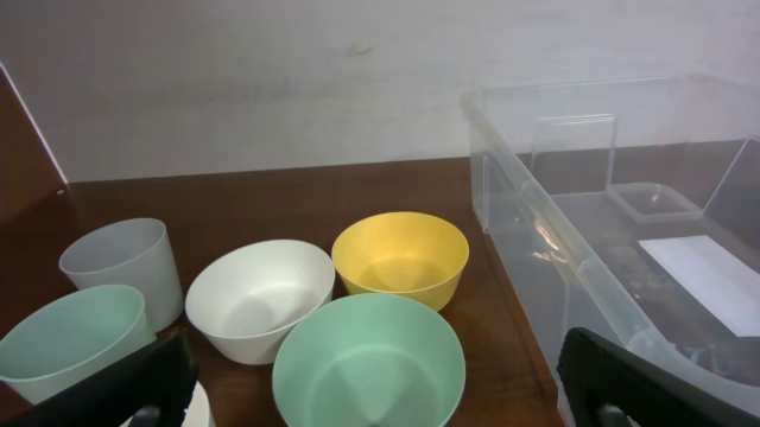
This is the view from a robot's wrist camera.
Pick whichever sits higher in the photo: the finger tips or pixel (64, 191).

pixel (64, 191)

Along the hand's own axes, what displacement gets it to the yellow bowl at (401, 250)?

21 mm right / 137 mm down / 270 mm forward

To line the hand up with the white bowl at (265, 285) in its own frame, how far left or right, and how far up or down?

110 mm left / 149 mm down

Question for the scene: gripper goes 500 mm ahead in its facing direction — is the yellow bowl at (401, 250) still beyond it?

no

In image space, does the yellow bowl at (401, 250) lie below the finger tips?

no

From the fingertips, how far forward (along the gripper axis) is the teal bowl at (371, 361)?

140 mm

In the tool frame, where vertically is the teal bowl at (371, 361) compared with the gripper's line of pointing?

154 mm down

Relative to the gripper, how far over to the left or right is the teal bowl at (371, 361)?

7 mm left

